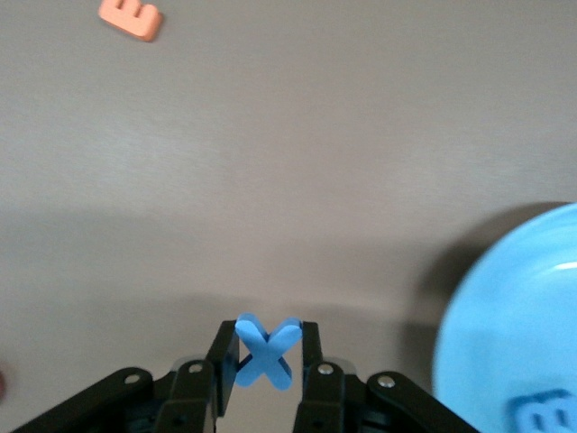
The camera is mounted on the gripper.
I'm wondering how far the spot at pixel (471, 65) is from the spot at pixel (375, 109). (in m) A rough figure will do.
0.06
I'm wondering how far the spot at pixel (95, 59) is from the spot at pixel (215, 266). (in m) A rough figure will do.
0.15
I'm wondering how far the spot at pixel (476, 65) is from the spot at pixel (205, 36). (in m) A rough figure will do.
0.16
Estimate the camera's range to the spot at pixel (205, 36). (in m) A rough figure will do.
0.21
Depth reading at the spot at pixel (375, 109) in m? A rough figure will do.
0.21
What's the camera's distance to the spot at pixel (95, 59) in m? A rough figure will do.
0.21
